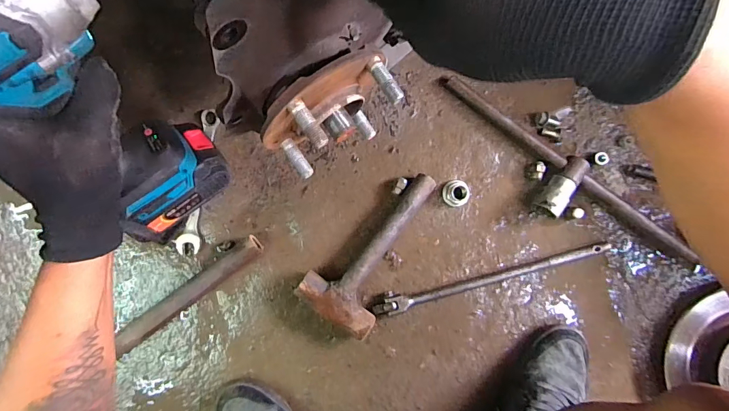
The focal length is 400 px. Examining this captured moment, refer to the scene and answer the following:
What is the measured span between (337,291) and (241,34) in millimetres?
409

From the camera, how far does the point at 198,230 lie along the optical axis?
61.4cm

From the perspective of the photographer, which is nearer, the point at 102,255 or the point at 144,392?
the point at 102,255

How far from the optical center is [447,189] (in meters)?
0.621

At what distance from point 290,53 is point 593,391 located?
2.238 feet

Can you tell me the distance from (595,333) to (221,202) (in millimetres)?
627

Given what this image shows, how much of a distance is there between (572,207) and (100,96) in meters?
0.618

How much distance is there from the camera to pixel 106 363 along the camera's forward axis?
0.970 ft

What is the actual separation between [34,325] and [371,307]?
0.435 metres

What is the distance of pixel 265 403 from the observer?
58.6cm

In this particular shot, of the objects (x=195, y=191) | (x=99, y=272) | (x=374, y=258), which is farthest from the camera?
(x=374, y=258)

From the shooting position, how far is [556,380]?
1.906 ft

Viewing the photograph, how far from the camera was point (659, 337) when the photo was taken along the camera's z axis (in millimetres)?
639

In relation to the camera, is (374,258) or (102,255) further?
(374,258)

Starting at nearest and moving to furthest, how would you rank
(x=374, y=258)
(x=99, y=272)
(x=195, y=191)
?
(x=99, y=272)
(x=195, y=191)
(x=374, y=258)

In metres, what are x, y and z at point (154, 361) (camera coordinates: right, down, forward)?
(-0.332, 0.246, 0.611)

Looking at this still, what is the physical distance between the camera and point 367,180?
0.630 m

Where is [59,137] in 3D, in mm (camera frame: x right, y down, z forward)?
(-199, -44, 249)

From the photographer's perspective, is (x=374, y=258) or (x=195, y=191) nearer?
(x=195, y=191)

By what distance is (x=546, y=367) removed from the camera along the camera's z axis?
58.3cm

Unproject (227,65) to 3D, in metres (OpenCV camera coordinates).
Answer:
(-0.095, -0.097, 0.269)

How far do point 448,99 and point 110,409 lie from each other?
0.572m

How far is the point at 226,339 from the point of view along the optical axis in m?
0.616
